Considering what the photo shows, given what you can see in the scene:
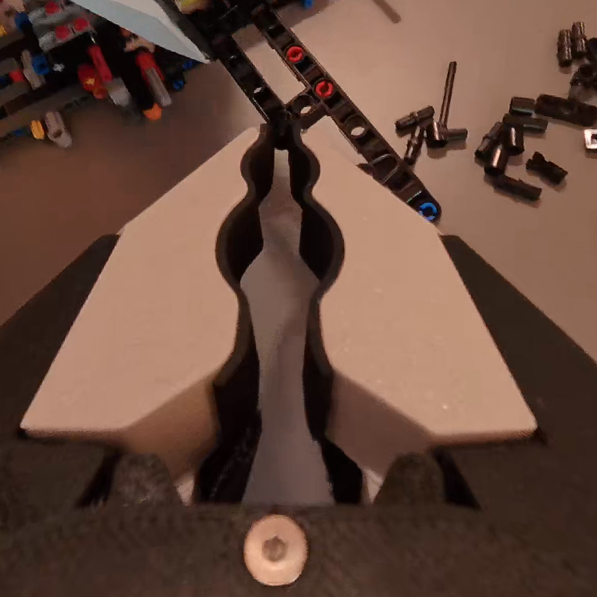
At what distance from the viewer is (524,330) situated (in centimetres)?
8.1

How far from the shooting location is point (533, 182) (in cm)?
19.5

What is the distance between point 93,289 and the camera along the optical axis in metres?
0.08

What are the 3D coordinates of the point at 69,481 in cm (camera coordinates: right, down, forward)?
(-2.5, 1.9, 6.3)

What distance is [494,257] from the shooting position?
7.52 inches

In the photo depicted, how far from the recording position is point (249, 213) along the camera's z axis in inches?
3.94

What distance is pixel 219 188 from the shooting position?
10.3 centimetres

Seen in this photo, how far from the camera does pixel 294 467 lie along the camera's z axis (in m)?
0.18

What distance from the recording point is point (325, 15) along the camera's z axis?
0.23 meters

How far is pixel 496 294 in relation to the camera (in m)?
0.09
